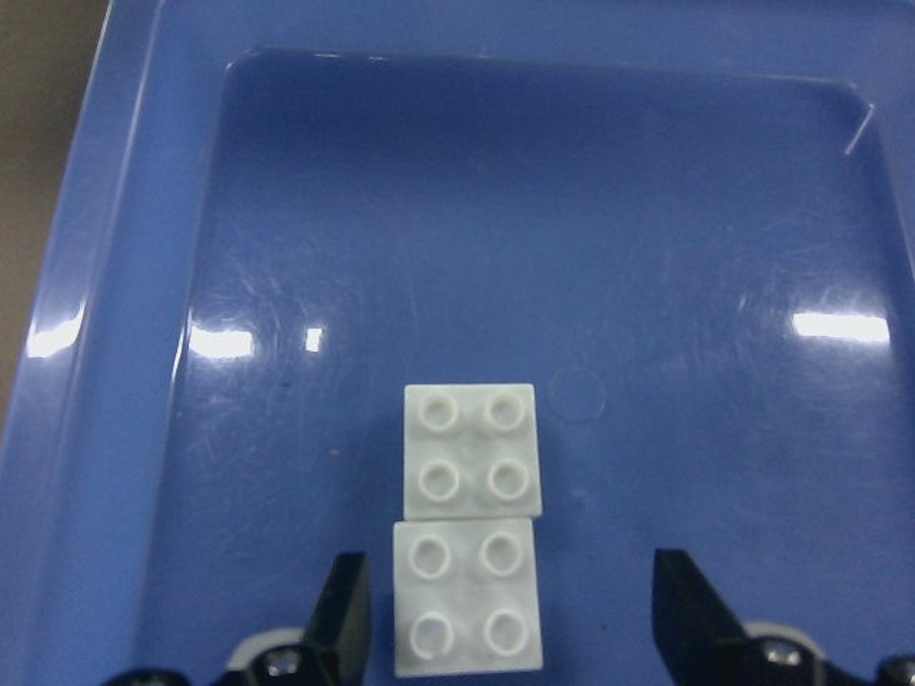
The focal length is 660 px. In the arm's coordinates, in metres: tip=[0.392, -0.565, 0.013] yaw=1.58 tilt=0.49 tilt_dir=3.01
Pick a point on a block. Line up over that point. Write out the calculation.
Block: pixel (465, 575)
Going straight down, the gripper lands at: (510, 586)
Gap right in the image ≈ -0.012 m
Gap up in the image ≈ 0.002 m
Image right, in the arm's axes = (cos(yaw), sin(yaw)) = (cos(1.58), sin(1.58)) = (-0.009, 1.000)
Image up, in the arm's axes = (-sin(yaw), cos(yaw)) = (-1.000, -0.009)
Move = gap right × image right + gap up × image up = -0.012 × (-0.009, 1.000) + 0.002 × (-1.000, -0.009) = (-0.002, -0.012) m
Target = tip + move = (0.392, -0.565) + (-0.002, -0.012) = (0.390, -0.577) m
Length of the move = √((-0.002)² + (-0.012)²) = 0.012 m
Lined up to begin with (within 0.02 m)? 0.012 < 0.02, so yes
